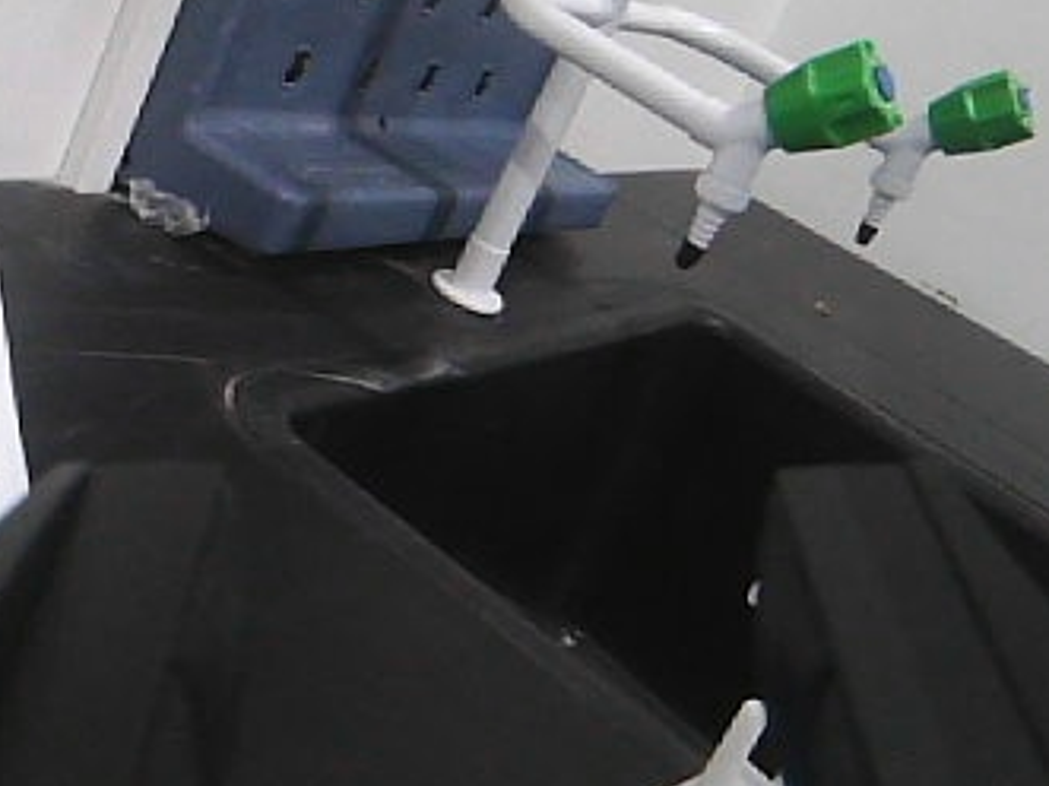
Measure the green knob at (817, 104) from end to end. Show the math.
Actual span ~ 5.4 cm
Endpoints: (768, 121), (891, 80)
Apparent span = sqrt((891 - 768)**2 + (121 - 80)**2) = 130 px
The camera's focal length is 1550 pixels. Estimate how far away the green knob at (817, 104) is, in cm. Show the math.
Distance from the camera = focal length * actual span / apparent span = 1550 * 5.4 / 130 = 64.4 cm
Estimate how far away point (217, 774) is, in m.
0.110
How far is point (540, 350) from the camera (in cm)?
87.3
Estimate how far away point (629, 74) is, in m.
0.708
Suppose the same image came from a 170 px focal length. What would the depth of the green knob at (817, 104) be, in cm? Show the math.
Distance from the camera = focal length * actual span / apparent span = 170 * 5.4 / 130 = 7.1 cm
